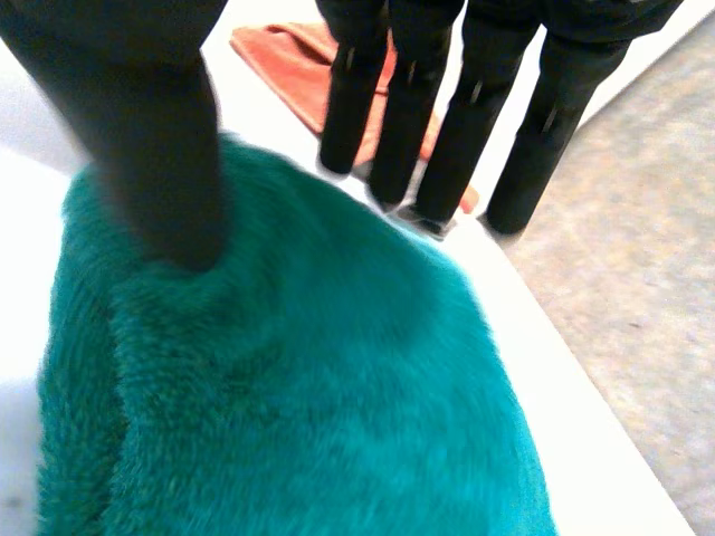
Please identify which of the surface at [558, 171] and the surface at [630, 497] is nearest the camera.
surface at [630, 497]

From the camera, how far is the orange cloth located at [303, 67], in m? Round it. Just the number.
0.56

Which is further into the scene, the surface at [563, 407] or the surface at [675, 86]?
surface at [675, 86]

